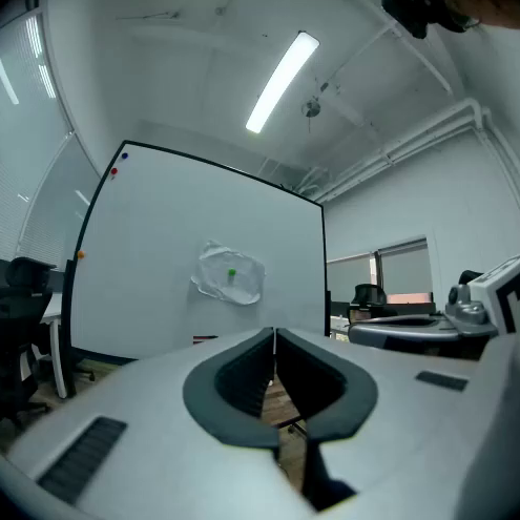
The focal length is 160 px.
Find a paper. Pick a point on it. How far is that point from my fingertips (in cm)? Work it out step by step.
Where the fingertips would meet: at (284, 323), depth ~ 11.0 cm
Paper: at (227, 276), depth ~ 63.1 cm
Forward = object depth - fingertip depth = 63.1 - 11.0 = 52.1 cm
Right of the fingertips ~ -19.7 cm
Down from the fingertips ~ 5.3 cm
Straight-line distance = sqrt(forward**2 + right**2 + down**2) = sqrt(52.1**2 + (-19.7)**2 + 5.3**2) = 56.0 cm
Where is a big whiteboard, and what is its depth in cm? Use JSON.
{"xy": [150, 222], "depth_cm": 51.7}
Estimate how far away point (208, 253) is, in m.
0.609
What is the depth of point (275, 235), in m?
0.802
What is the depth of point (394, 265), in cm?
195.3
